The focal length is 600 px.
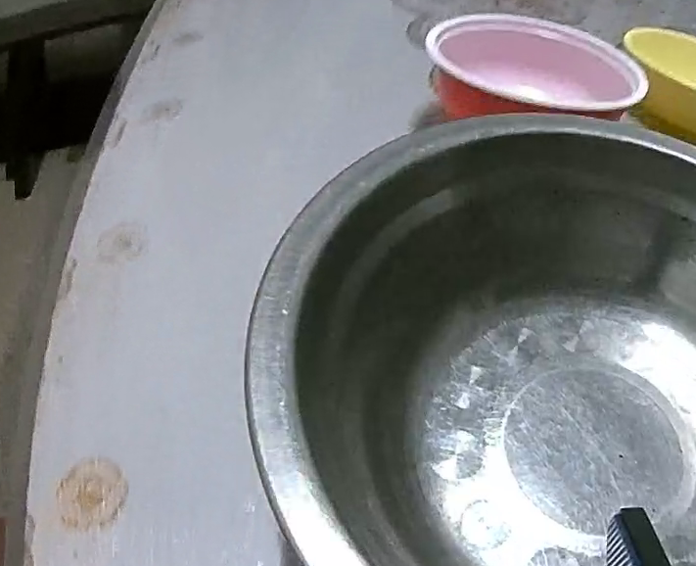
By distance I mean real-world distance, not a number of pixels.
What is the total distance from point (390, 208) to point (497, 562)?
9.4 cm

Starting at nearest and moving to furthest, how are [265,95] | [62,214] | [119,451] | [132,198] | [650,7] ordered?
[119,451], [132,198], [265,95], [650,7], [62,214]

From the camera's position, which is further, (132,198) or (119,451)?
(132,198)

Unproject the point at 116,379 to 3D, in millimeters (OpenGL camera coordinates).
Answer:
(-87, -32, -210)

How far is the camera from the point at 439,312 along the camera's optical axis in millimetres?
169

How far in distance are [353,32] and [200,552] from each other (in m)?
0.382

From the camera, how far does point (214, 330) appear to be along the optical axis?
0.225 meters

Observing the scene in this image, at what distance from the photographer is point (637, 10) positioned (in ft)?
1.782

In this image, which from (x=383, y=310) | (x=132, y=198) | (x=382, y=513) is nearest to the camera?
(x=382, y=513)

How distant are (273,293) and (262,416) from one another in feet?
0.097

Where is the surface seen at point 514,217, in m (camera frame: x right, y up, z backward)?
(0.049, 0.020, -0.175)

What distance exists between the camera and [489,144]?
6.54 inches

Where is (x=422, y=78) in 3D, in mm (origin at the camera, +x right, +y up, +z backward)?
(43, 133, -375)

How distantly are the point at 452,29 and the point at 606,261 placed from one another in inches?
7.60

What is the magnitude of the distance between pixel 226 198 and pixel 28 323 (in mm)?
1283

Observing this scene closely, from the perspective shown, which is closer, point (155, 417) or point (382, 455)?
point (382, 455)

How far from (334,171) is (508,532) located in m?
0.204

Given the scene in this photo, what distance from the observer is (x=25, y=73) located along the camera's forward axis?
5.237 ft

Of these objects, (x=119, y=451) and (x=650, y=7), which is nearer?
(x=119, y=451)

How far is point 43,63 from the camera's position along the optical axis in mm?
1635

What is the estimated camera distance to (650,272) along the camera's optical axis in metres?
0.176

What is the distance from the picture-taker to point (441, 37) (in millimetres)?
305

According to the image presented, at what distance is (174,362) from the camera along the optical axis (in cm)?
21.4
